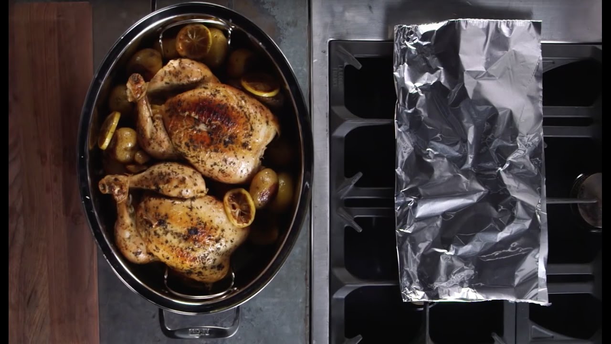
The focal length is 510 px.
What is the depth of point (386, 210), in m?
0.784
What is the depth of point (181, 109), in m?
0.678
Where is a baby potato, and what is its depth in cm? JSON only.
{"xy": [264, 187], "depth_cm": 69.8}
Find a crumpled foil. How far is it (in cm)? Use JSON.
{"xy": [469, 161], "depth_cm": 77.8}
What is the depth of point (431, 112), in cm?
77.4
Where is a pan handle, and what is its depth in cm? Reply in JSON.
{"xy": [199, 329], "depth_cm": 78.2}
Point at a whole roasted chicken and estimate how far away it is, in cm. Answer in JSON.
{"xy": [202, 121], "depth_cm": 67.3}
